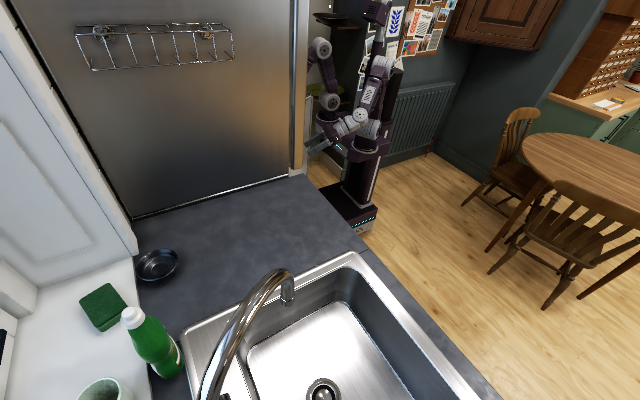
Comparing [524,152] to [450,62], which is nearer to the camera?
[524,152]

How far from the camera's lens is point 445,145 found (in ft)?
9.71

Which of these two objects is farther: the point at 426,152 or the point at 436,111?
the point at 426,152

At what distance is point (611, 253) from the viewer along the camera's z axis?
1373mm

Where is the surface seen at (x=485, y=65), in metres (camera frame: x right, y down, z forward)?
(1.464, -1.190, 2.384)

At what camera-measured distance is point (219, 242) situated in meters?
0.81

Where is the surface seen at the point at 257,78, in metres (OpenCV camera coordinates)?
(-0.180, -0.350, 0.776)

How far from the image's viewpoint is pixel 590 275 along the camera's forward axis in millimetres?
1983

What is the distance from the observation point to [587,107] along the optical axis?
6.525 ft

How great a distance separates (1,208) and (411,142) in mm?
2674

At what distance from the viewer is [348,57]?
1965 mm

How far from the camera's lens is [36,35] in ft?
1.67

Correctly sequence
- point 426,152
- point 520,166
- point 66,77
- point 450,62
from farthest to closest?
point 426,152
point 450,62
point 520,166
point 66,77

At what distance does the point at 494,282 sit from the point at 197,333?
196.4cm

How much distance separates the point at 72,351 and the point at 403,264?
69.07 inches

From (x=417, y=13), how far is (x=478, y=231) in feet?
5.60

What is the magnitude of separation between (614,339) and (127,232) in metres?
2.59

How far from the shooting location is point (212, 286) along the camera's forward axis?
0.70 metres

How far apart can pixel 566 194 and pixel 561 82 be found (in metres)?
1.34

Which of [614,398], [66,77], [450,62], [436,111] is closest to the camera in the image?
[66,77]

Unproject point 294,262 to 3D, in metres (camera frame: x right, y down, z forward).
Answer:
(-0.074, 0.181, 0.779)

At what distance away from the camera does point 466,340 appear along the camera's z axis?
5.110 feet

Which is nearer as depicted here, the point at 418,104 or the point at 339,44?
the point at 339,44
